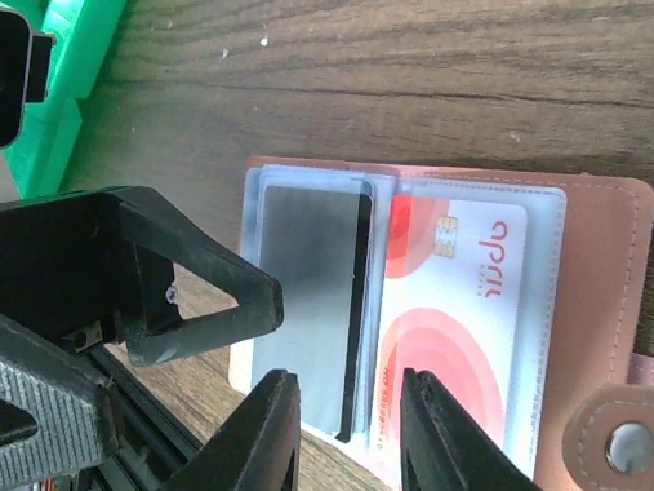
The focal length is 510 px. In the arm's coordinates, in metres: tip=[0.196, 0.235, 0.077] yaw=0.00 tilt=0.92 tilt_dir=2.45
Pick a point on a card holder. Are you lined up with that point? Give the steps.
Card holder: at (609, 398)
Where the gripper would land if it went straight down: (486, 364)
Offset right in the image ≈ 0.035 m
Offset up in the image ≈ 0.000 m
Image right, in the arm's axes = (cos(yaw), sin(yaw)) = (cos(0.00), sin(0.00)) = (1.000, 0.000)
Image up, in the arm's axes = (-sin(yaw), cos(yaw)) = (0.000, 1.000)
Move = offset right × image right + offset up × image up = 0.035 × (1.000, 0.000) + 0.000 × (0.000, 1.000) = (0.035, 0.000) m
Goal = tip + move = (0.196, 0.235) + (0.035, 0.000) = (0.231, 0.235) m
Length of the move = √(0.035² + 0.000²) = 0.035 m
Lined up (within 0.02 m)? 0.035 ≥ 0.02, so no
